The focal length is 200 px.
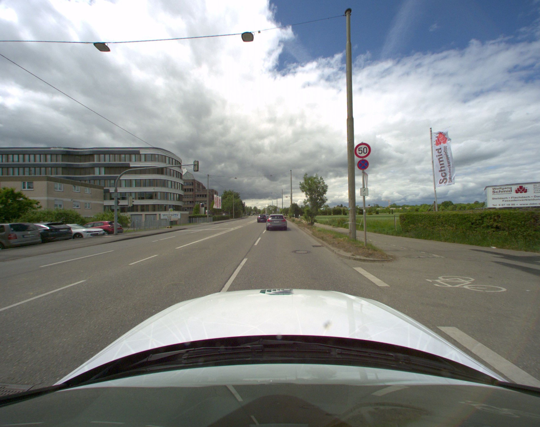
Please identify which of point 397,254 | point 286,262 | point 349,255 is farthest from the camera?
point 397,254

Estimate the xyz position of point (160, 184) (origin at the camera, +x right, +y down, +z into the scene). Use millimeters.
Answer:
(-31374, -7712, 56137)

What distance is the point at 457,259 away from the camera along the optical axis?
281 inches

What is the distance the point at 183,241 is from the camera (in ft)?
39.9

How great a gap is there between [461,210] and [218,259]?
51.4 ft

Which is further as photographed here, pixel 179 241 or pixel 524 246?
pixel 179 241

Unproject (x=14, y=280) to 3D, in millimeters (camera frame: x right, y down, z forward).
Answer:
(-6847, 1776, 5344)

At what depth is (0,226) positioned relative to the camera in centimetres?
1088

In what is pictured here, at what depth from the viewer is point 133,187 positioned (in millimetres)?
55073

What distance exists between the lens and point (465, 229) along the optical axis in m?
11.4

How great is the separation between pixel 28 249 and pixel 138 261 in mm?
9813

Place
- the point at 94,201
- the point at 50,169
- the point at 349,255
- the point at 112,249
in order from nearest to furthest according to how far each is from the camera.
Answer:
1. the point at 349,255
2. the point at 112,249
3. the point at 94,201
4. the point at 50,169

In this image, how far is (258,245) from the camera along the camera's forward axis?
32.3ft

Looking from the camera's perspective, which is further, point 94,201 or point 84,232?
point 94,201

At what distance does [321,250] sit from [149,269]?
5.97 metres

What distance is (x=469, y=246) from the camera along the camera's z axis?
10.1 m

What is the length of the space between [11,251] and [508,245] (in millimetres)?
24311

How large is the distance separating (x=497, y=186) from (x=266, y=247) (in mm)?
14215

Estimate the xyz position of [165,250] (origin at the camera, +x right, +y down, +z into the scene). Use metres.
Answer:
(-4.78, 1.68, 8.92)

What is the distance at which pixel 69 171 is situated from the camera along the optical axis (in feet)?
179

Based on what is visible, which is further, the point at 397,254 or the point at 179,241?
the point at 179,241

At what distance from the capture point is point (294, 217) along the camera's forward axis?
119 ft

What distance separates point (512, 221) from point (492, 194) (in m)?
3.92
